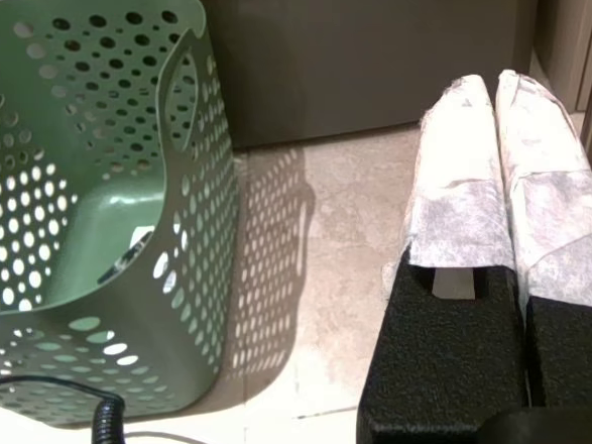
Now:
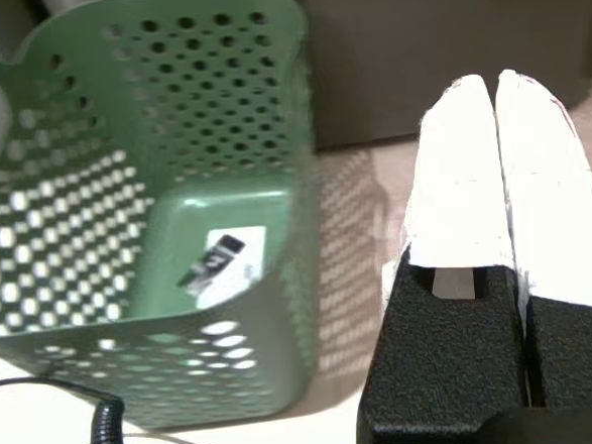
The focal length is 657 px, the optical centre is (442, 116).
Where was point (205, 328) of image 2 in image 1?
[71, 323]
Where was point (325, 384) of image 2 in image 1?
[234, 381]
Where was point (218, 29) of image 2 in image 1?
[131, 28]
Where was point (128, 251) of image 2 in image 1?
[47, 248]
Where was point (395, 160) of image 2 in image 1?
[324, 159]
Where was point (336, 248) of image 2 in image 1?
[258, 246]
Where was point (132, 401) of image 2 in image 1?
[21, 396]
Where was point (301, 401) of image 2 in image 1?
[206, 397]
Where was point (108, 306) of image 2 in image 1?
[19, 301]
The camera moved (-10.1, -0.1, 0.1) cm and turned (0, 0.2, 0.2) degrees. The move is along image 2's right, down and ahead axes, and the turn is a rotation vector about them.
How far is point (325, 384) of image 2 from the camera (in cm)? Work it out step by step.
Match in image 1: (234, 381)
Lens distortion: small
With the camera's turn undone = (234, 381) rotated by (0, -0.2, -0.2) degrees = (232, 382)
Shift in x = 232 - 325 = -93 px
Pixels from centre = 232 - 442 = -210 px
Depth = (focal length * move right - pixels from centre * move ahead) / shift = (657 * (-10.1) - (-210) * 0.1) / (-93) = (-6635.7 - (-21)) / (-93) = -6614.7 / (-93) = 71.1 cm
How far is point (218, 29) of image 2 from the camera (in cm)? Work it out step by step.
Match in image 1: (131, 28)
Lens distortion: small
With the camera's turn undone = (131, 28) rotated by (0, -0.2, -0.2) degrees = (128, 29)
Shift in x = 128 - 218 = -90 px
Pixels from centre = 128 - 442 = -314 px
Depth = (focal length * move right - pixels from centre * move ahead) / shift = (657 * (-10.1) - (-314) * 0.1) / (-90) = (-6635.7 - (-31.4)) / (-90) = -6604.3 / (-90) = 73.4 cm
